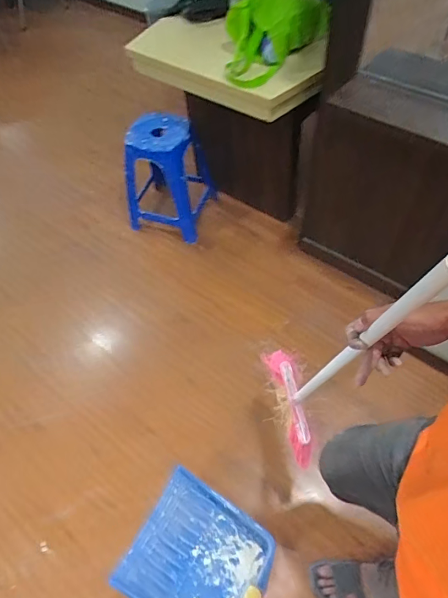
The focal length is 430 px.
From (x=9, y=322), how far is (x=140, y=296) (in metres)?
0.526

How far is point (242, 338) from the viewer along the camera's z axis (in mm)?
1682

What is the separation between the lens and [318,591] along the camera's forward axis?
1199 millimetres

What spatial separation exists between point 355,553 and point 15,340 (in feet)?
4.590

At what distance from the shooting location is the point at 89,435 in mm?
1506

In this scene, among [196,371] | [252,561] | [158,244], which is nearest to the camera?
[252,561]

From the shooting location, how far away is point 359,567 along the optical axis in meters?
1.209

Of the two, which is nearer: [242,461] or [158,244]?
[242,461]

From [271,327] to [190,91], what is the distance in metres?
0.917

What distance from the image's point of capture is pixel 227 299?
181.3 cm

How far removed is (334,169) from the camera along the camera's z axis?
4.430 ft

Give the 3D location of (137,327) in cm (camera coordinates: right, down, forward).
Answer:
(-35.6, 11.8, 175.8)

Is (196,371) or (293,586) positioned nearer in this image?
(293,586)

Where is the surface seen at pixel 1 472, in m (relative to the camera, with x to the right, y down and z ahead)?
(-0.723, 0.563, 1.407)

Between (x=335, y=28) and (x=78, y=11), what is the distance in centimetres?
189.2

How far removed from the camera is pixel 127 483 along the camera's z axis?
1.426 meters

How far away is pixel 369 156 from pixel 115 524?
4.586 ft

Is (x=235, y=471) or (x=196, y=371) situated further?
(x=196, y=371)

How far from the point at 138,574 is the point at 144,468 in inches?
21.10

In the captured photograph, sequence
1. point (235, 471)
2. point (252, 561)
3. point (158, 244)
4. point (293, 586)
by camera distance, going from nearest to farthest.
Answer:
point (252, 561)
point (293, 586)
point (235, 471)
point (158, 244)

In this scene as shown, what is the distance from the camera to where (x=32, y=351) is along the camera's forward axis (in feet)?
5.457

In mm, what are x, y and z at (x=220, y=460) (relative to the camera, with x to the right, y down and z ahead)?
(-12, 541, 1445)

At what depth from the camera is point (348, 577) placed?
1204 millimetres
